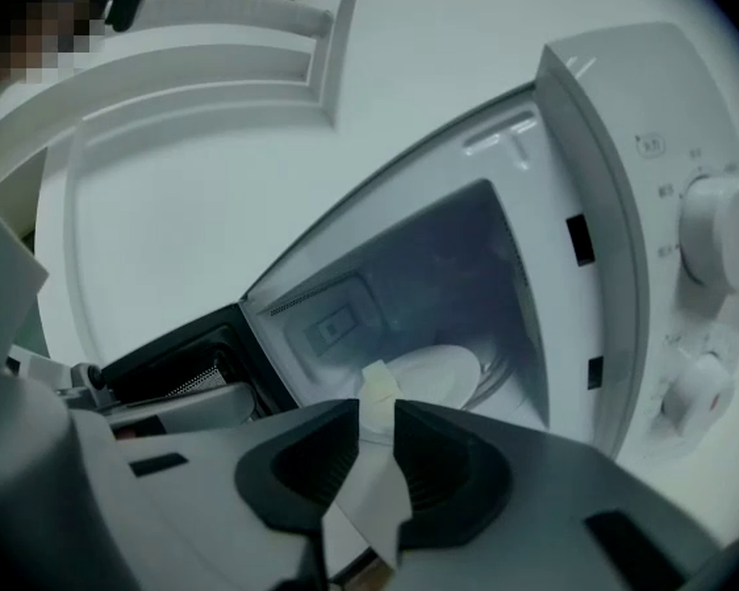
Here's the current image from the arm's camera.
I want to know how far the point at 322,219 is from the camera. Report lengths in cm. Answer: 13.2 centimetres
Can you tell me which is farther away, the point at 463,293 or the point at 314,402? Answer: the point at 463,293
Estimate the distance from the camera to the point at 304,170. Report lengths in cm. Answer: 59.1 centimetres
whether the point at 226,202 is farther from the viewer than the point at 481,298 Answer: yes
Guess how far the point at 209,297 is from the lens. Report lengths in cm. Answer: 38.3 centimetres
